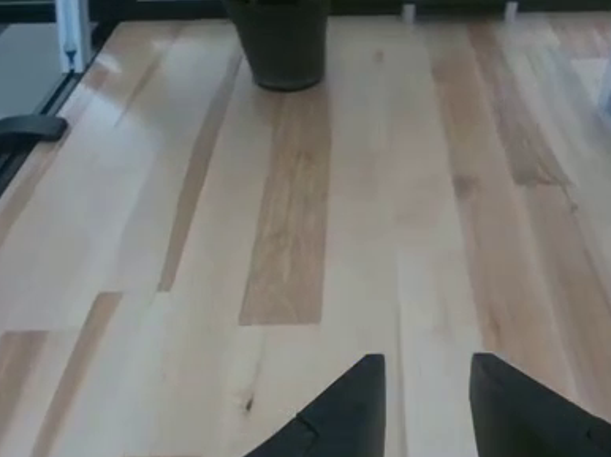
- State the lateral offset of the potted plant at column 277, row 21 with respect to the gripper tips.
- 8.9 cm to the left
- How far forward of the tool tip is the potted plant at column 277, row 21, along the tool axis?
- Approx. 33.7 cm
